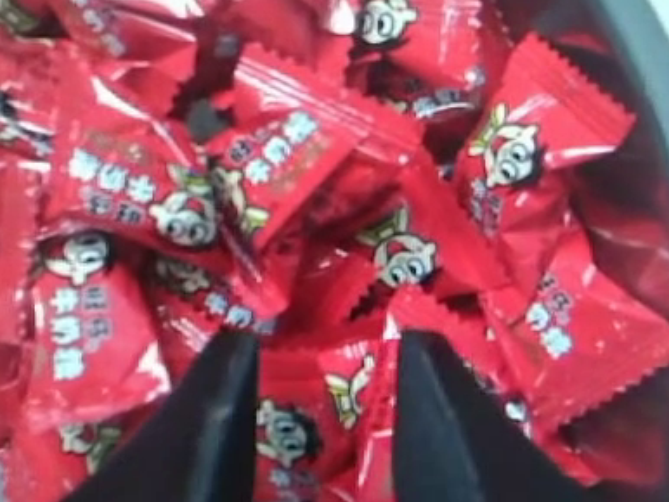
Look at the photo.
For this image, determine the depth of the spot at pixel (437, 428). Give it in cm. No need to be exact. Leave out the unit.
Answer:
9
camera to the spot at pixel (90, 399) longer than camera to the spot at pixel (214, 495)? Return a boolean.
Answer:
True
I'd like to know the distance between the spot at pixel (214, 495) and the spot at pixel (297, 238). Give it in cm. No need to be exact. Leave out the unit.
Answer:
6
